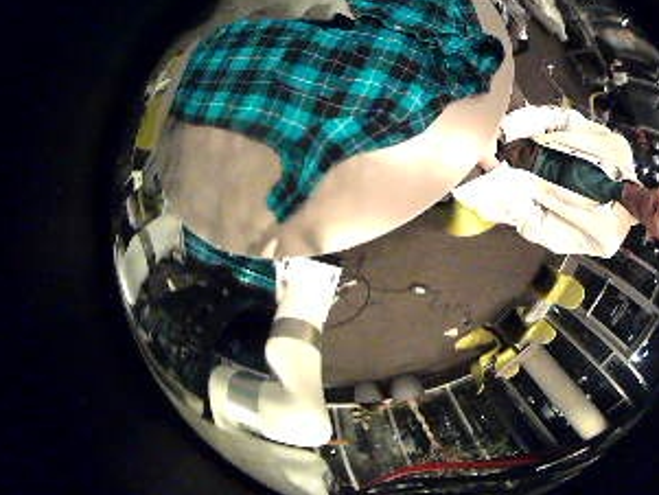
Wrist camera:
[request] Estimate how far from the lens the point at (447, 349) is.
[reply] 180 centimetres
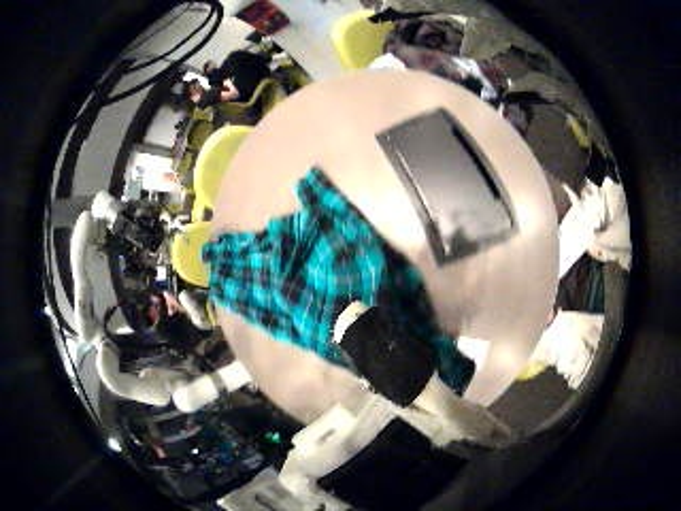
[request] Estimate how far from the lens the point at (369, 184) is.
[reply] 23 centimetres
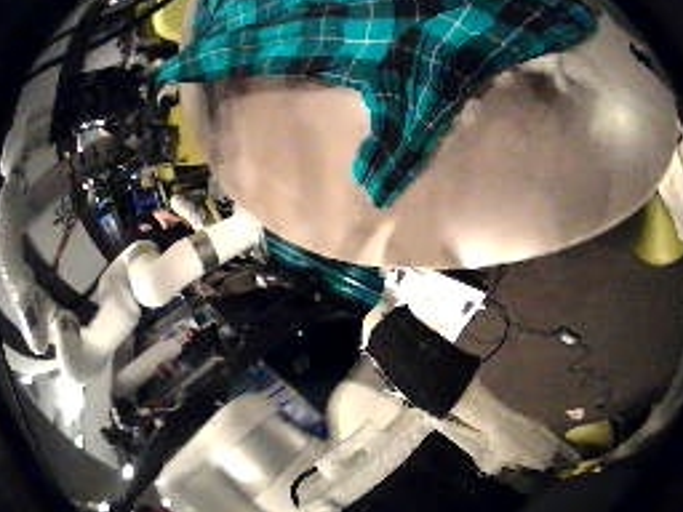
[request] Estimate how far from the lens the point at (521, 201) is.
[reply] 12 centimetres
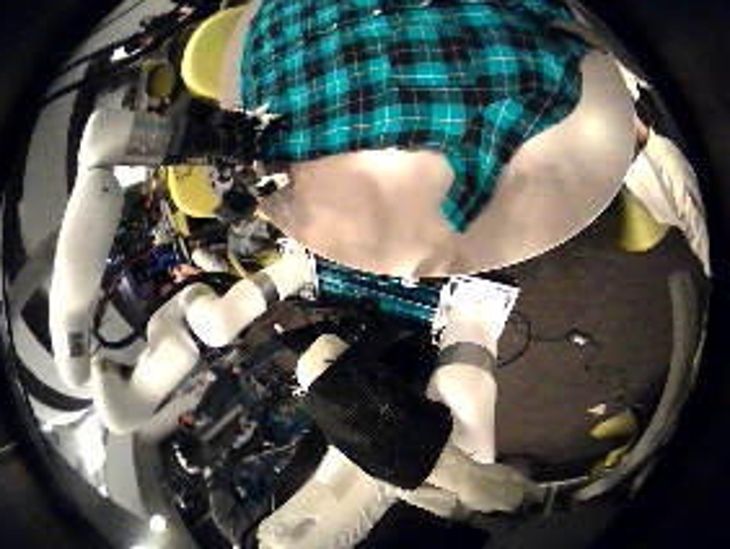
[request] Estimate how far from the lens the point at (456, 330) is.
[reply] 30 centimetres
